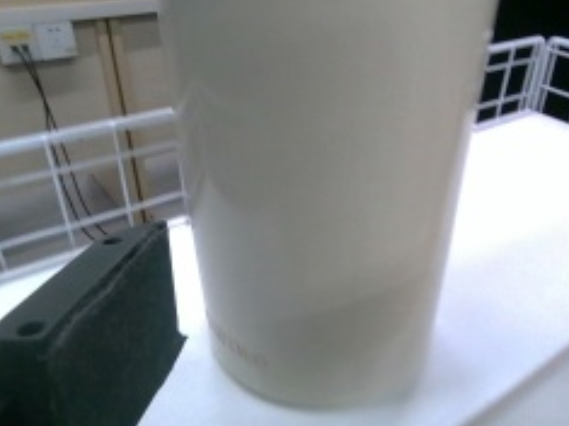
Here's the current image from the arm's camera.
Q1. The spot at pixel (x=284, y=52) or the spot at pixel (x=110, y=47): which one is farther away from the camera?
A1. the spot at pixel (x=110, y=47)

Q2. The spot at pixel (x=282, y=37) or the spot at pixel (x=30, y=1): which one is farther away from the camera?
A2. the spot at pixel (x=30, y=1)

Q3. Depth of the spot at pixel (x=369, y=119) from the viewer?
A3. approximately 11.9 cm

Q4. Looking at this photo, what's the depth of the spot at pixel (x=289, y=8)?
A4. approximately 10.7 cm

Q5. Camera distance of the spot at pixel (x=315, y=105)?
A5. approximately 11.7 cm

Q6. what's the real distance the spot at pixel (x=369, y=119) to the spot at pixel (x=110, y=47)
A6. approximately 140.5 cm

